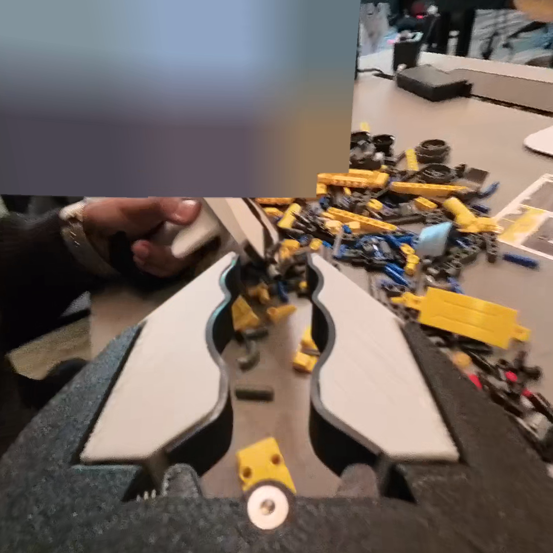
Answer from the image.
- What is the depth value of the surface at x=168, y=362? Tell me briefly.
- Its depth is about 82 millimetres.
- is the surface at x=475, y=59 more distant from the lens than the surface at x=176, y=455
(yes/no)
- yes
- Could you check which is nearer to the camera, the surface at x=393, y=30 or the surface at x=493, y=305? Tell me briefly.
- I'd say the surface at x=493, y=305.
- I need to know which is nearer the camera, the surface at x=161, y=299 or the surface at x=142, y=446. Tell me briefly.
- Looks like the surface at x=142, y=446.
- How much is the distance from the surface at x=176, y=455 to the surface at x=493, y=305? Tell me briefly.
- Straight line: 210 millimetres.
